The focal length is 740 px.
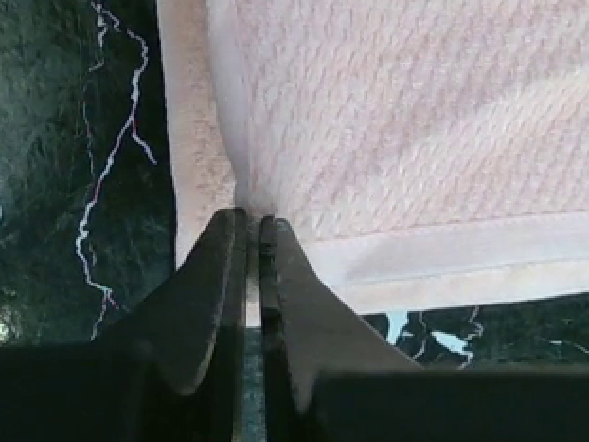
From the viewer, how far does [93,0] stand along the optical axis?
0.170m

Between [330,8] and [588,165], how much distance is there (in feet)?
0.281

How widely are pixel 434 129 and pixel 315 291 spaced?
94 mm

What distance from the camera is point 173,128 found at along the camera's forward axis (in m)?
0.185

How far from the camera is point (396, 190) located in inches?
7.63

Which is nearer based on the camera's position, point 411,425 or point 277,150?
point 411,425

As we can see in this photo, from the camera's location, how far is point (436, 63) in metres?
0.182

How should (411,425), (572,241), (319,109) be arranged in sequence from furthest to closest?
1. (572,241)
2. (319,109)
3. (411,425)

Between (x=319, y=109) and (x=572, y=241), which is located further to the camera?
(x=572, y=241)

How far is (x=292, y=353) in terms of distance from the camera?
0.255 feet

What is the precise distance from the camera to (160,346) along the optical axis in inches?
3.31

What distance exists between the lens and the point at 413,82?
18.3 cm

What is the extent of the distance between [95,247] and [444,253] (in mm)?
94

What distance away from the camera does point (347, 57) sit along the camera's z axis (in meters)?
0.178

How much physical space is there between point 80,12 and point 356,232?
0.089 m

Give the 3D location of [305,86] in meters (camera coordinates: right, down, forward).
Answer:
(0.003, -0.033, 0.180)

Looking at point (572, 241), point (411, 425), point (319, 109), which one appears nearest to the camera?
point (411, 425)

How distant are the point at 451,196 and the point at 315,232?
0.038 m

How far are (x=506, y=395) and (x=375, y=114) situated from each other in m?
0.152

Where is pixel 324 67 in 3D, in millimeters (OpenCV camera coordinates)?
(7, -38, 179)

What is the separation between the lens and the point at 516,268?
217mm

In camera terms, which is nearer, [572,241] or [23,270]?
[23,270]

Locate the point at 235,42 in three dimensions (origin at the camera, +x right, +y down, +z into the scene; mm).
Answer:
(-14, -43, 175)
